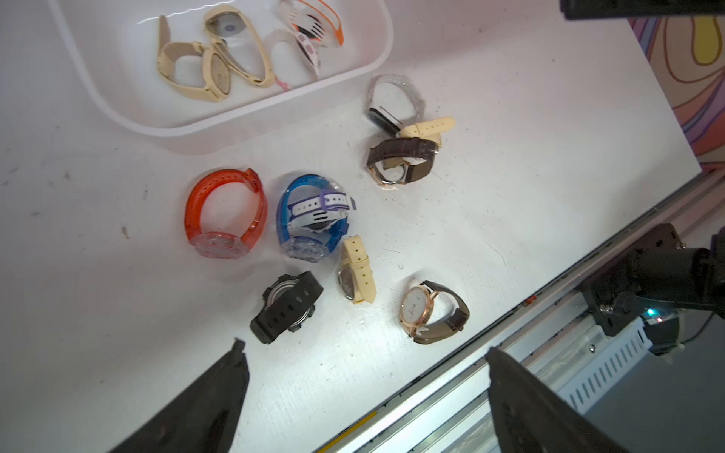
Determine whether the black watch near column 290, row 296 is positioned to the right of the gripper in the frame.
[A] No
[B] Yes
A
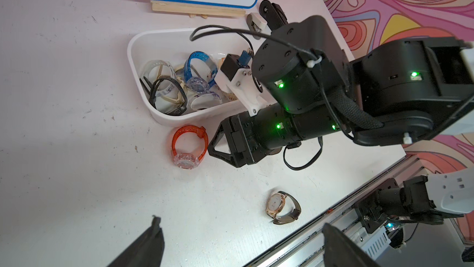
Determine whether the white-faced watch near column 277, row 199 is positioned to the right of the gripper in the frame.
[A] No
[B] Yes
B
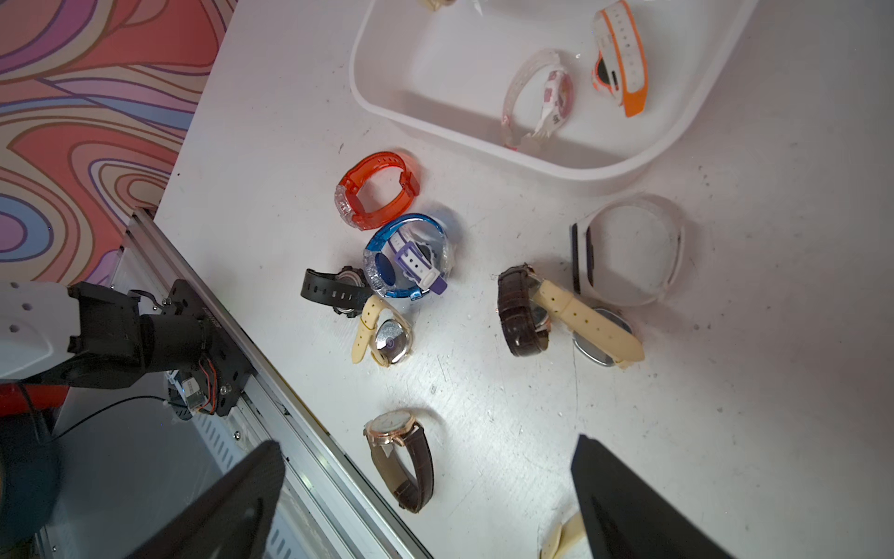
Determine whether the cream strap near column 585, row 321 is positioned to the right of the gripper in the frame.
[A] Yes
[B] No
A
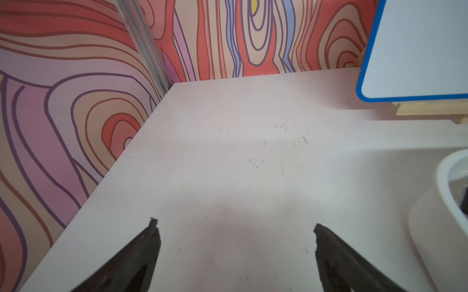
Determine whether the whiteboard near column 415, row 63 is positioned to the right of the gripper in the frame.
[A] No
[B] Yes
B
